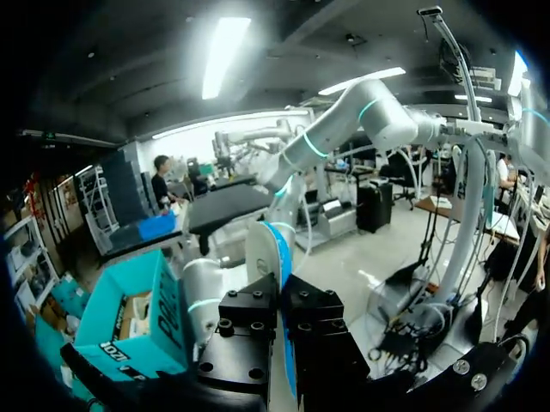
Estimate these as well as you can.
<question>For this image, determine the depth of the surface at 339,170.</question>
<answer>2.136 m</answer>
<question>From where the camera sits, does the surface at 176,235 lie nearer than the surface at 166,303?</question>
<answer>no</answer>
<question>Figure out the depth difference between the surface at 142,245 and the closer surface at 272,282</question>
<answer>0.964 m</answer>
